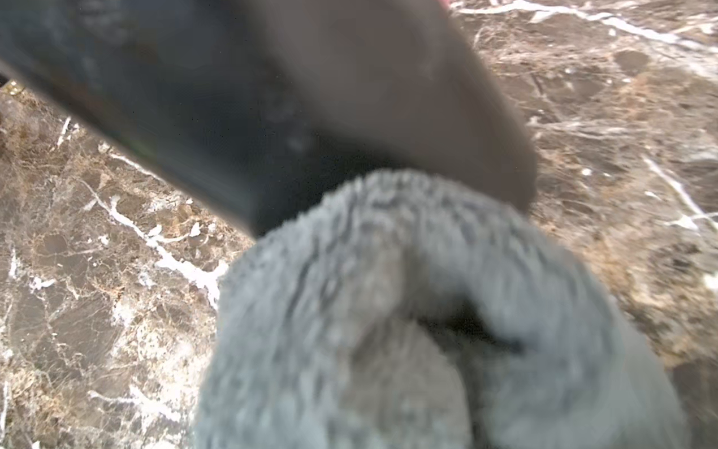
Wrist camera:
Prompt: What depth would a depth sensor at the camera report for the point at (602, 176) in cm? Leave out the unit.
Response: 21.8

Prompt: Length of the straight line joining the point at (14, 157) and the point at (602, 176) in cm? Leave out the unit.
Response: 53.0

Prompt: what depth is the point at (643, 98) at
Give it in cm. Leave out the unit.
Response: 22.4

Prompt: distance from the point at (107, 303) to the point at (611, 18) in cm? Leave out the unit.
Response: 39.4

Prompt: Let me know the depth of the point at (14, 157). Give it in cm. Leave out the unit.
Response: 36.9

Prompt: The point at (611, 18) is how far from the camera in cm? Leave out the unit.
Response: 24.1

